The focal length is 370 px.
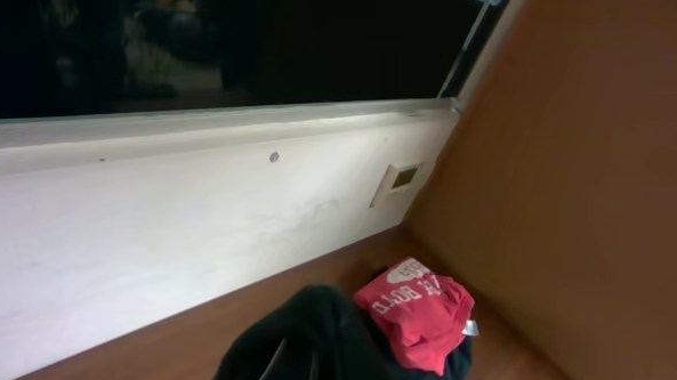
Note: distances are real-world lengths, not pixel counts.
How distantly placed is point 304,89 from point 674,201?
26.84 inches

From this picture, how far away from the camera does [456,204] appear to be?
38.83 inches

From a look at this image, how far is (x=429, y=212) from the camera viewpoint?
1.054m

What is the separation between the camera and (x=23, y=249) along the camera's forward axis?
403 mm

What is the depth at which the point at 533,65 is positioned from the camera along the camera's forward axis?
781 mm

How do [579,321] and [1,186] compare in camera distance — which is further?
[579,321]

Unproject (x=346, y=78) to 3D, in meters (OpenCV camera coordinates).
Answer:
(0.014, -0.199, 0.660)

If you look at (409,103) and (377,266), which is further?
(377,266)

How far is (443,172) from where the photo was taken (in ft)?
3.257

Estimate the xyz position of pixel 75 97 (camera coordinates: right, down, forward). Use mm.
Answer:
(-293, -103, 403)

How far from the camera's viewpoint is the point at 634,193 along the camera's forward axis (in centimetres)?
70.3

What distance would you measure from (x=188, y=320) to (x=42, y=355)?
0.214 metres

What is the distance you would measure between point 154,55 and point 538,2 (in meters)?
0.737

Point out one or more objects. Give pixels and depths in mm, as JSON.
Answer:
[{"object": "garment", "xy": [306, 352], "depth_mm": 66}]

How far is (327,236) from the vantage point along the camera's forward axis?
2.838 feet

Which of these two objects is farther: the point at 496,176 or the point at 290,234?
the point at 496,176

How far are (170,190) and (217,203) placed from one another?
0.086 metres

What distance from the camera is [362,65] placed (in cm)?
66.6
